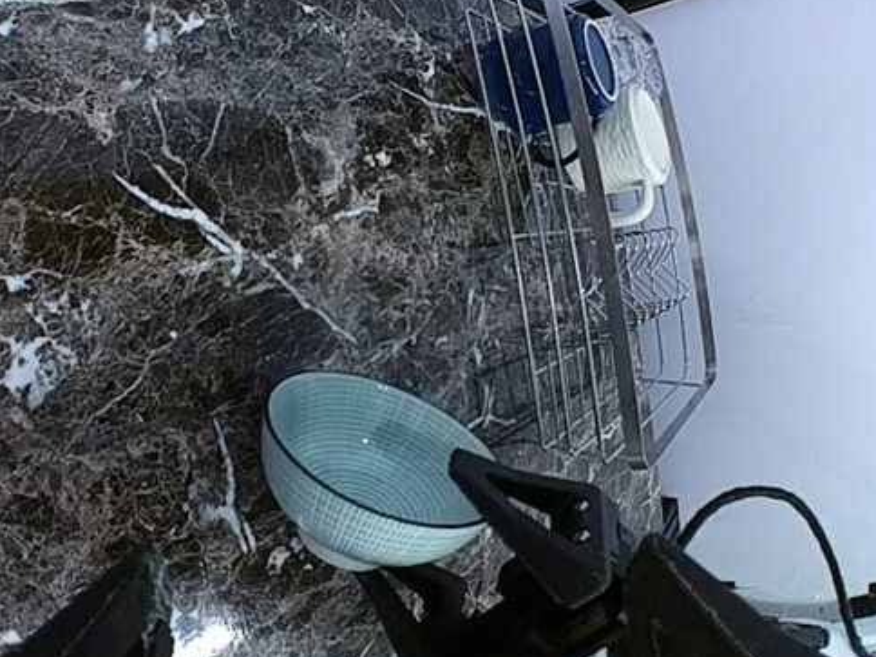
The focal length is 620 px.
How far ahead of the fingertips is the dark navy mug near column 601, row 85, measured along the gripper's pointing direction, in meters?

0.400 m in the pointing direction.

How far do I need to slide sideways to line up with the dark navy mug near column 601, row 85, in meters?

Close to 0.161 m to the right.

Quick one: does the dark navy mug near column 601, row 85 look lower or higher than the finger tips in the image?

In the image, the dark navy mug near column 601, row 85 appears higher than the finger tips.

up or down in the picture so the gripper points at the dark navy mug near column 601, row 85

I'd say up.

